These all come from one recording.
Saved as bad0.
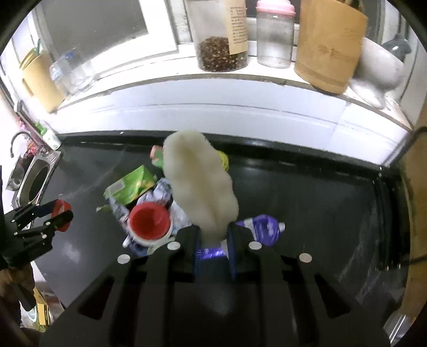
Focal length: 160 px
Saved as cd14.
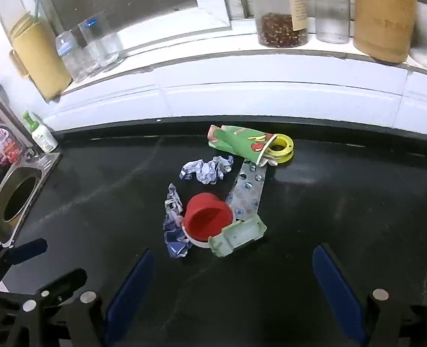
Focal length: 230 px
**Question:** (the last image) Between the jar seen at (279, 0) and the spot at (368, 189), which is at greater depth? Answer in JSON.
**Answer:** {"value": "spot at (368, 189)"}

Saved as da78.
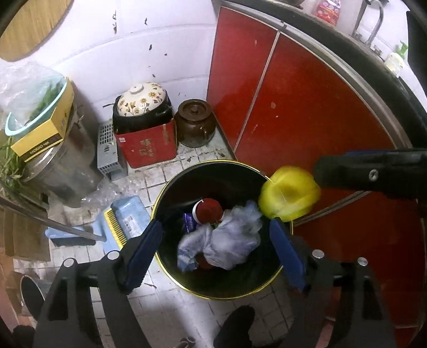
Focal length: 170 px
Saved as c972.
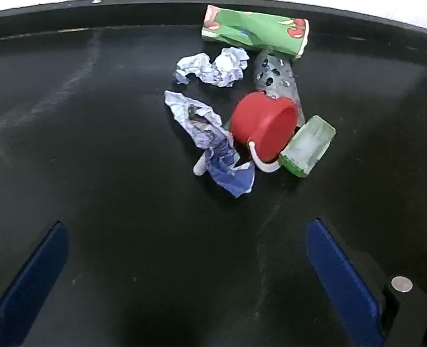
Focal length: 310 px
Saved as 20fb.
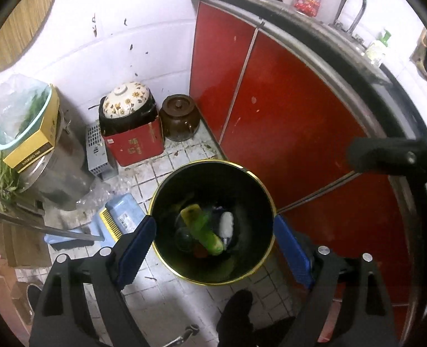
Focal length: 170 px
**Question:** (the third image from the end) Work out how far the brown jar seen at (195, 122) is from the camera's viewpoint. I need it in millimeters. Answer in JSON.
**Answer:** {"value_mm": 757}

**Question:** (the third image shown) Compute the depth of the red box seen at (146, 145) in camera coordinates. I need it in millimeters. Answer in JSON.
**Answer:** {"value_mm": 703}

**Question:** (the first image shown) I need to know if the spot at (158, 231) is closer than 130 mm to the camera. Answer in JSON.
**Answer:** {"value": false}

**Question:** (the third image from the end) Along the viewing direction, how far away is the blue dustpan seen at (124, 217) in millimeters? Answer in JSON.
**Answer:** {"value_mm": 667}

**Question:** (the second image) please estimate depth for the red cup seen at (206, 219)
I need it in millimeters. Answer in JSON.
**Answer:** {"value_mm": 312}

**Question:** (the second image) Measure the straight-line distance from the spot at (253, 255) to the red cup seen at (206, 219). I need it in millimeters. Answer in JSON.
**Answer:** {"value_mm": 81}

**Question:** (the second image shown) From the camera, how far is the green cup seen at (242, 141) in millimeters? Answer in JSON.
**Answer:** {"value_mm": 355}

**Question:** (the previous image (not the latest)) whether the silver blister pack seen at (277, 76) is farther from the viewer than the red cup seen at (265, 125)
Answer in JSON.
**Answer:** {"value": true}

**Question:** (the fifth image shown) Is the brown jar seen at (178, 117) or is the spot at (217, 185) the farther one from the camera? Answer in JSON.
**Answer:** {"value": "brown jar seen at (178, 117)"}

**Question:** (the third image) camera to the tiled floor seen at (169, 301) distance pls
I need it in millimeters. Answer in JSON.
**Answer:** {"value_mm": 561}

